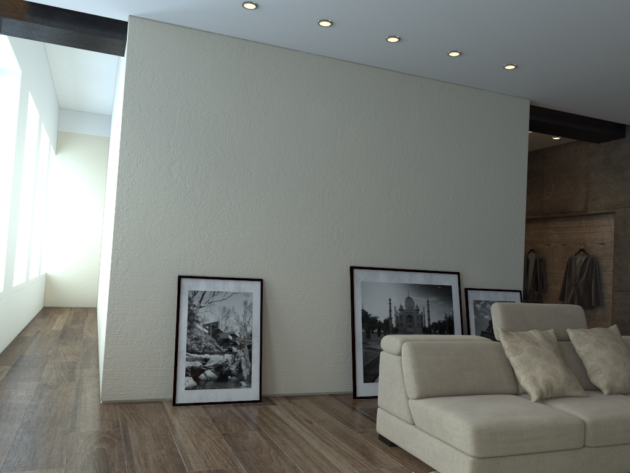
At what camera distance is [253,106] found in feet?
15.2

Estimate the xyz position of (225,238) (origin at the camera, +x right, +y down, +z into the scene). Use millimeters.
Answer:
(-740, 18, 4510)

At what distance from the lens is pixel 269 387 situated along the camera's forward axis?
15.1 feet

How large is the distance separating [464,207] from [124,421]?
3611 mm

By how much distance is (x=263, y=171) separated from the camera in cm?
465

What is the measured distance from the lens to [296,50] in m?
4.79

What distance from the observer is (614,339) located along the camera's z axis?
3806 mm

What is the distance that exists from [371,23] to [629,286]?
4.62 m

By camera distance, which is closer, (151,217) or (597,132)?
(151,217)

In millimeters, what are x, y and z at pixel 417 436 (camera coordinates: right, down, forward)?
(594, 1161, 3162)

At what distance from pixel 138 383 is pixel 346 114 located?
287 centimetres

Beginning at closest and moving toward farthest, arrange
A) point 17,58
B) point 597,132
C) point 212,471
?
point 212,471
point 17,58
point 597,132

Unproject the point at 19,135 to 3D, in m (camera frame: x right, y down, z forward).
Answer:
(-3.23, -1.10, 5.97)

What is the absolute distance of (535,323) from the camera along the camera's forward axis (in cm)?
379

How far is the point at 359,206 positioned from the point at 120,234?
207 centimetres

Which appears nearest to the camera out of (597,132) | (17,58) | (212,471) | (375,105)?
(212,471)

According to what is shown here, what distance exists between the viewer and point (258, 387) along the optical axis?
4411 millimetres

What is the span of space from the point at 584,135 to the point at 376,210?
3.37m

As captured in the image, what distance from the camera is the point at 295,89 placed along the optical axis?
4.77 metres

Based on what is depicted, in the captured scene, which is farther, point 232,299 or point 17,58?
point 17,58

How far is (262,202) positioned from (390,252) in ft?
4.33

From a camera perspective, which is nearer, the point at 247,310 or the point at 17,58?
the point at 247,310

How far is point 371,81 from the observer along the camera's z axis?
506 cm
